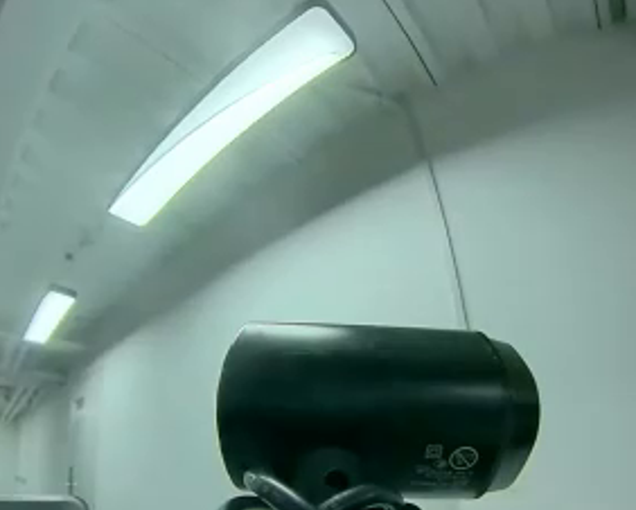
From the viewpoint, the surface at (80, 461) is farther than the surface at (244, 195) by approximately 0.37 meters.
Of the surface at (366, 350) and the surface at (305, 141), the one nearer the lens is the surface at (366, 350).
Relative to the camera, the surface at (535, 364) sits at a depth of 0.75 meters.
Measured point to point, the surface at (244, 195) and the surface at (168, 427) are 1.35 meters apart.
The distance between the lens and the surface at (168, 427) is 1.60 meters.
The surface at (321, 292) is at a depth of 1.31 meters.
